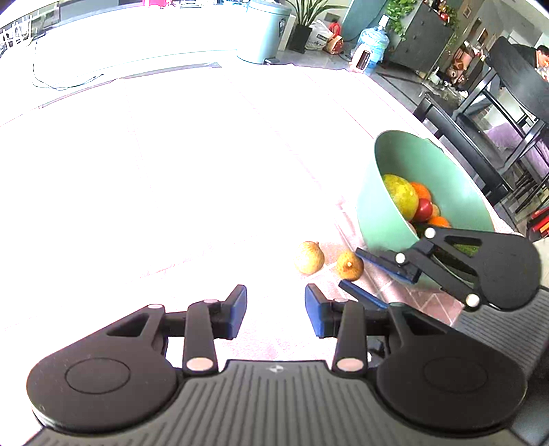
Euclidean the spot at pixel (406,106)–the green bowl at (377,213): 2046 mm
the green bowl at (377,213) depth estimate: 205 mm
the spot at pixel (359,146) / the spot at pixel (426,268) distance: 261 mm
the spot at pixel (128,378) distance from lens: 48 mm
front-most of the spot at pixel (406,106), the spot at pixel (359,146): the spot at pixel (359,146)
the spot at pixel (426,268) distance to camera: 148 mm
